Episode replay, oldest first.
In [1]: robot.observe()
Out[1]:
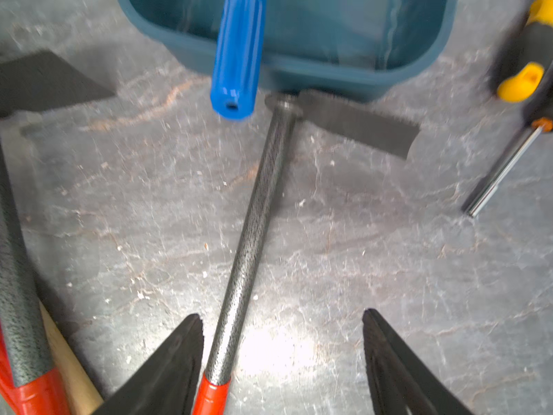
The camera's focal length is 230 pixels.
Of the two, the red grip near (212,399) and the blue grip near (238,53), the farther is the red grip.
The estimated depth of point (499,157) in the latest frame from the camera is 22.3 cm.
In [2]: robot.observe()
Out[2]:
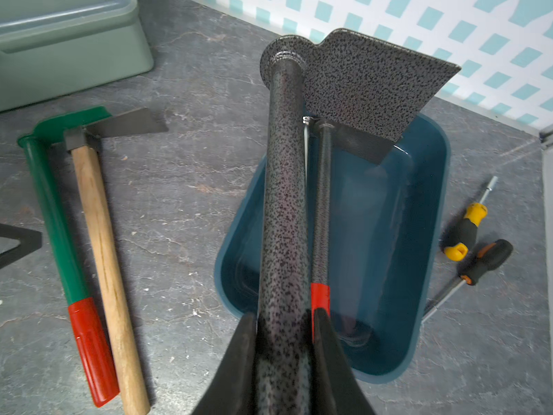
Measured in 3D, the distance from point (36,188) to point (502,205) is 74.5 cm.
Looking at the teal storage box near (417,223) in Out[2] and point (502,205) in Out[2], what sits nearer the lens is the teal storage box near (417,223) in Out[2].
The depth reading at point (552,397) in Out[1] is 20.9 cm.
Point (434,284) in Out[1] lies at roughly 21.9 cm from the camera.
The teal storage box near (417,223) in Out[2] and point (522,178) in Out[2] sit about 29.2 cm from each other.
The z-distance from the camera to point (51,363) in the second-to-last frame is 19.8 cm.
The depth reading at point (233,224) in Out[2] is 28.1 cm.
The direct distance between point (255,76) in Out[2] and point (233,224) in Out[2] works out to 29.1 cm.
